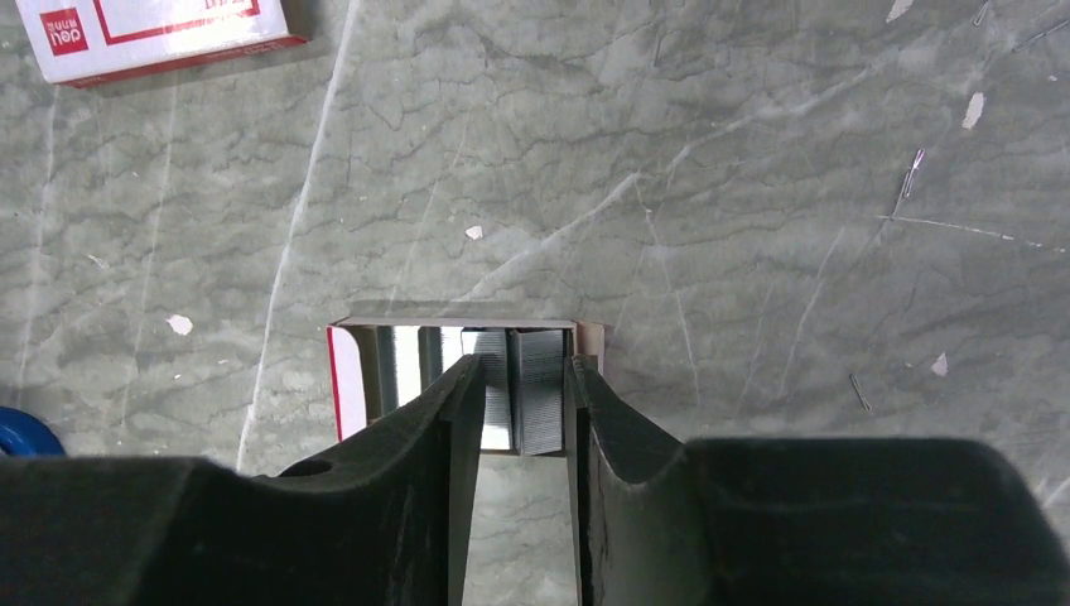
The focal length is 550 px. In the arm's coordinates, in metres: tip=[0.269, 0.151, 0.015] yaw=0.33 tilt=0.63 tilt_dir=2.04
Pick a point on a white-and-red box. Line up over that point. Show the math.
White-and-red box: pixel (105, 41)
Going straight down, the gripper lands at: (525, 365)
Offset right in the image ≈ -0.106 m
Offset up in the image ≈ 0.084 m
Image right, in the arm's axes = (cos(yaw), sin(yaw)) = (cos(0.33), sin(0.33)) = (0.946, 0.324)
Image up, in the arm's axes = (-sin(yaw), cos(yaw)) = (-0.324, 0.946)
Move = offset right × image right + offset up × image up = -0.106 × (0.946, 0.324) + 0.084 × (-0.324, 0.946) = (-0.127, 0.045) m
Goal = tip + move = (0.269, 0.151) + (-0.127, 0.045) = (0.142, 0.196) m
Length of the move = √((-0.127)² + 0.045²) = 0.135 m
Lined up already (within 0.02 m)? 0.135 ≥ 0.02, so no
